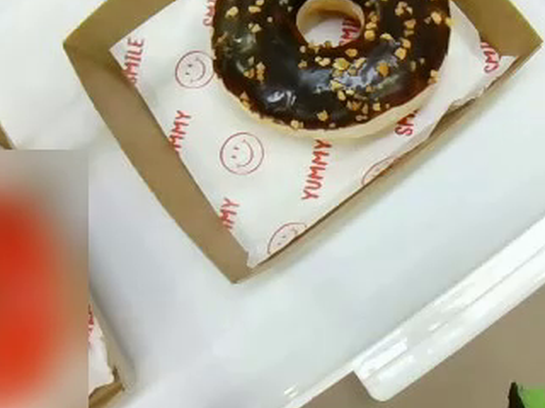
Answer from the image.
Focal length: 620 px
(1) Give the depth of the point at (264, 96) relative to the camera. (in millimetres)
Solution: ~219 millimeters
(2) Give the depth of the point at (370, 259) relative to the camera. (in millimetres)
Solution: ~233 millimeters
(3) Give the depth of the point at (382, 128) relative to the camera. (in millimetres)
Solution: ~225 millimeters
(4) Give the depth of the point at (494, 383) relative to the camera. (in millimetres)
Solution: ~220 millimeters
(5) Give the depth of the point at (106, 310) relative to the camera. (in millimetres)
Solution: ~255 millimeters
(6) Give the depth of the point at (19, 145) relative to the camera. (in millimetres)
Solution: ~280 millimeters
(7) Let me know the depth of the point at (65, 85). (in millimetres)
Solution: ~281 millimeters
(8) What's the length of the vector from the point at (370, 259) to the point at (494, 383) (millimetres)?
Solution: ~69 millimeters
